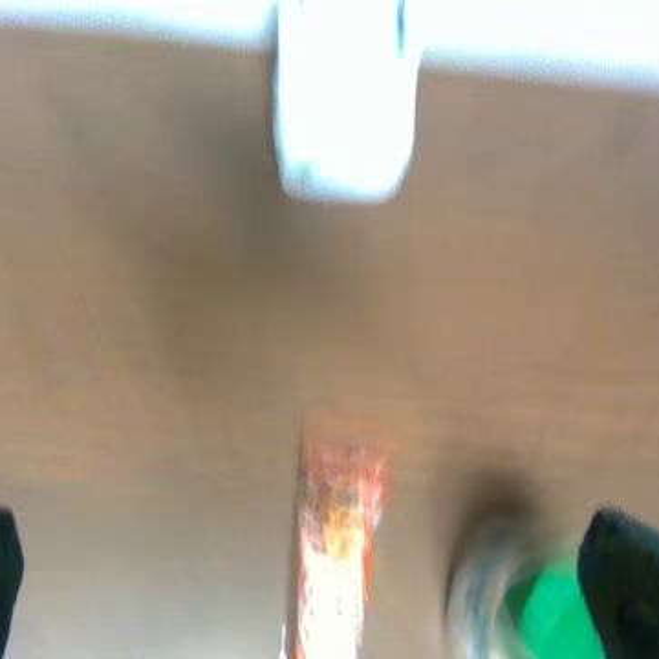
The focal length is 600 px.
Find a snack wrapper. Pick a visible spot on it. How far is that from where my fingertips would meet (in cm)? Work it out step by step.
Where the fingertips would meet: at (289, 540), depth ≈ 9.5 cm
Snack wrapper: at (341, 467), depth ≈ 36.7 cm
Ahead = object depth − fingertip depth = 36.7 − 9.5 = 27.2 cm
Right of the fingertips ≈ 2.9 cm
Down from the fingertips ≈ 5.1 cm
Straight-line distance = √(ahead² + right² + down²) = √(27.2² + 2.9² + 5.1²) = 27.8 cm
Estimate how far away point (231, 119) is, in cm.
43.5
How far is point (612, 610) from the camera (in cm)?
8.6
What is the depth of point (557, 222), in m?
0.463
